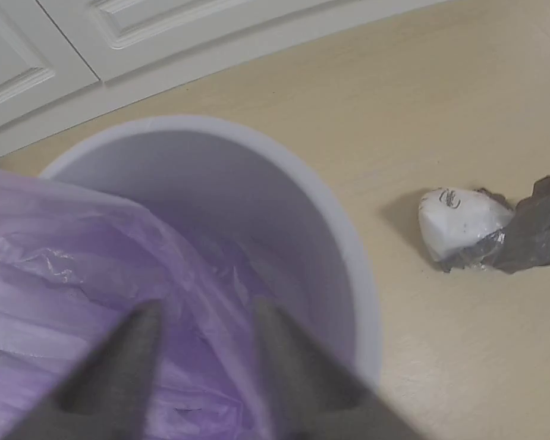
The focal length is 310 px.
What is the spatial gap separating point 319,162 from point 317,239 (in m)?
0.27

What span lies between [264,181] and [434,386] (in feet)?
1.04

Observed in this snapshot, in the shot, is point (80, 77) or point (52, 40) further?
point (80, 77)

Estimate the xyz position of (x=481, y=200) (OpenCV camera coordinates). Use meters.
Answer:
(0.220, -0.010, 0.311)

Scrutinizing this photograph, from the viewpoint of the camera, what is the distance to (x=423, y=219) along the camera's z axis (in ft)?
1.01

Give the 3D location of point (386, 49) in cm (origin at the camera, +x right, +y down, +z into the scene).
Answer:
(19.6, -26.6, 45.7)

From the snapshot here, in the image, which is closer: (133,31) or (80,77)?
(133,31)

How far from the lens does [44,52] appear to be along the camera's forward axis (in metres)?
0.30

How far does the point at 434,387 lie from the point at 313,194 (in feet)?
1.03

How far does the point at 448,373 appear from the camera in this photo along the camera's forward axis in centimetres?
32.7

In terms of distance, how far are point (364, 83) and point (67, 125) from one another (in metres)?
0.52

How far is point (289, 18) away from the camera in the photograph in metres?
0.41

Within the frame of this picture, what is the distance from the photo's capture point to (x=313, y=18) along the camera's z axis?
1.400 feet

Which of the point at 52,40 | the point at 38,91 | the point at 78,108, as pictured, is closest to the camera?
the point at 52,40

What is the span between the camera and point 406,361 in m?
0.34

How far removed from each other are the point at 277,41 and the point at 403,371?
486 mm

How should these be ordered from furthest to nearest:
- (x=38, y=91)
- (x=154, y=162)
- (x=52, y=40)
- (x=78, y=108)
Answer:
1. (x=78, y=108)
2. (x=38, y=91)
3. (x=52, y=40)
4. (x=154, y=162)

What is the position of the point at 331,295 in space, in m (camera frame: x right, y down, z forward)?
(0.030, 0.040, 0.168)

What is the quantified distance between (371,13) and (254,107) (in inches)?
10.55

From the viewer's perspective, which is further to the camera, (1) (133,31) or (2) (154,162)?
(1) (133,31)

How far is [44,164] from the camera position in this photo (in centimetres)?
45.9

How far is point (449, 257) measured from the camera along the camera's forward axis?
12.69 inches

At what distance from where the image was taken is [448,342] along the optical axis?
0.34m
